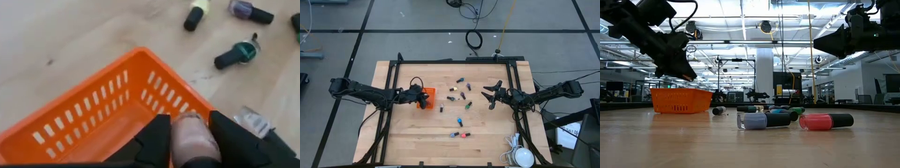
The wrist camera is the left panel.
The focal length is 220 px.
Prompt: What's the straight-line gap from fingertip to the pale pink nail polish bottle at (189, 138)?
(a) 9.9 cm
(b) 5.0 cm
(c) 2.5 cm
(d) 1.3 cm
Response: c

